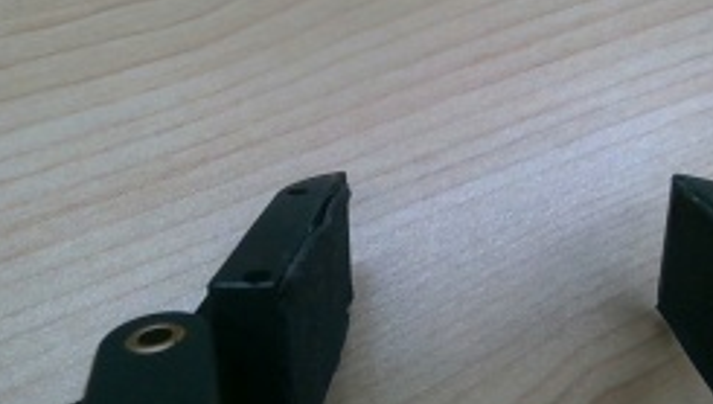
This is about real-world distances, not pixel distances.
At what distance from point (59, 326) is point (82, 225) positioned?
0.062ft

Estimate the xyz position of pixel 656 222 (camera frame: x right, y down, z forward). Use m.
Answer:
(0.056, 0.004, 0.112)

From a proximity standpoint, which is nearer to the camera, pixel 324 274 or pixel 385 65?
pixel 324 274

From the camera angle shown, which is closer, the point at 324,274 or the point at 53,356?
the point at 324,274

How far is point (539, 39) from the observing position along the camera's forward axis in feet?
0.45

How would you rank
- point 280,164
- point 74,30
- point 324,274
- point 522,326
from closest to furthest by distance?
1. point 324,274
2. point 522,326
3. point 280,164
4. point 74,30

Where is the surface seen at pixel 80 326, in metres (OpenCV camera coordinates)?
(-0.045, 0.021, 0.112)

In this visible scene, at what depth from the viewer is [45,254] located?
0.393 feet

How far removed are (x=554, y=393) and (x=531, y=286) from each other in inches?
0.74

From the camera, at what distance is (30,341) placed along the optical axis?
0.11 metres

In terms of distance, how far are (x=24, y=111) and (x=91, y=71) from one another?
1.5 cm

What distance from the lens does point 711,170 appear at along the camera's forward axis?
116 millimetres

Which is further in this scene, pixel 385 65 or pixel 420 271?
pixel 385 65

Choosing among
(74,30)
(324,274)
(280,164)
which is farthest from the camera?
(74,30)

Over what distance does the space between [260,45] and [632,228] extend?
0.284 ft

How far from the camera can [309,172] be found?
0.12m

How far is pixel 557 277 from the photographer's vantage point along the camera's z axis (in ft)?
0.36

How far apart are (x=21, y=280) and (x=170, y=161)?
0.03m

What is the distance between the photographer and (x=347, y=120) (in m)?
0.13

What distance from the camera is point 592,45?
5.28 inches

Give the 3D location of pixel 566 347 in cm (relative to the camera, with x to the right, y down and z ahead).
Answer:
(3.5, 2.4, 10.3)

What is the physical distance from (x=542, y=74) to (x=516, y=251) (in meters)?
0.04

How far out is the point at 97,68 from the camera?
14.0 cm
